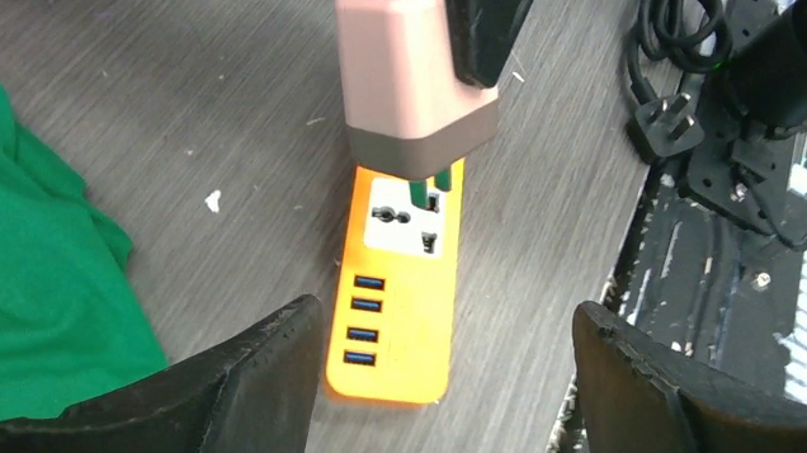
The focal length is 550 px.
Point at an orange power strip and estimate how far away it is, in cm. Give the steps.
Location: (390, 344)
Edges: (340, 275), (455, 285)
Size in the image = sqrt((455 - 340)**2 + (285 - 275)**2) = 115 px
Physical size ~ 4.8 cm
Distance = focal length * physical size / size in the image = 550 * 4.8 / 115 = 23.0 cm
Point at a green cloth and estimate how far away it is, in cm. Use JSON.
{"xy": [34, 334], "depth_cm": 18.5}
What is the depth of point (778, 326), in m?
0.310
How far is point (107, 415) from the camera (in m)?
0.068
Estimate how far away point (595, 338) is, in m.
0.121
